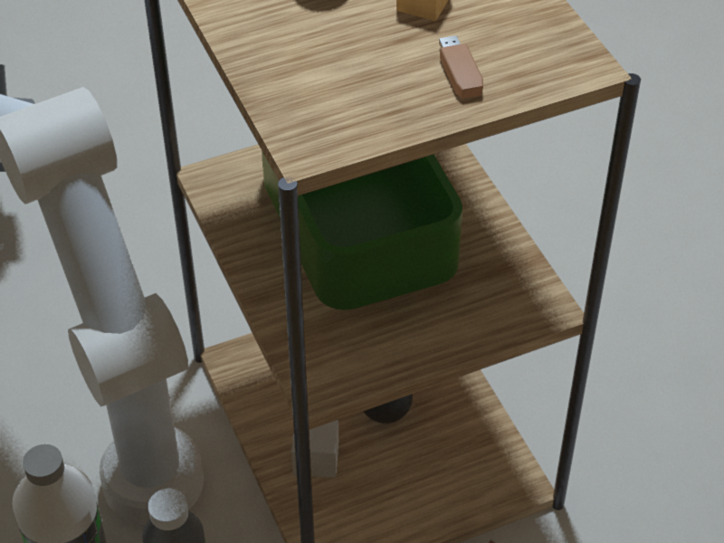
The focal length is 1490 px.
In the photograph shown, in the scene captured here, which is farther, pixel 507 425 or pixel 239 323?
pixel 239 323

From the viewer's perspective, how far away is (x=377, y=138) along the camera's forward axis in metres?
0.913

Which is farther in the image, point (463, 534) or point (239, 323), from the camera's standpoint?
point (239, 323)

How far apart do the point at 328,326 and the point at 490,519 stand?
27.8cm

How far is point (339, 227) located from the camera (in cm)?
119.1

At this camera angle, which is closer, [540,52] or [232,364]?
[540,52]

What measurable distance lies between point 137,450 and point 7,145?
0.296 m

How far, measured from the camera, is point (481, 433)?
1.355 m

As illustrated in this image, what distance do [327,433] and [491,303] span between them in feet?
0.796

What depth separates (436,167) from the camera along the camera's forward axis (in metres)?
1.150

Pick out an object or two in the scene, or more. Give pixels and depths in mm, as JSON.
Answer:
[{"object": "bottle", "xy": [55, 500], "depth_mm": 1153}]

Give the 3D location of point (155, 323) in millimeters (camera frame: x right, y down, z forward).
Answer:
(-162, 41, 1166)

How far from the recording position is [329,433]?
130.8 cm

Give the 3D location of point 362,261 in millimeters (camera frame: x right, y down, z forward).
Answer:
(0, -7, 1102)

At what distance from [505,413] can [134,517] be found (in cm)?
34.9

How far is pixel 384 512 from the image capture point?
1299 mm

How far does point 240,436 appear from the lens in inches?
53.28

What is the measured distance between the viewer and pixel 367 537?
128.3cm
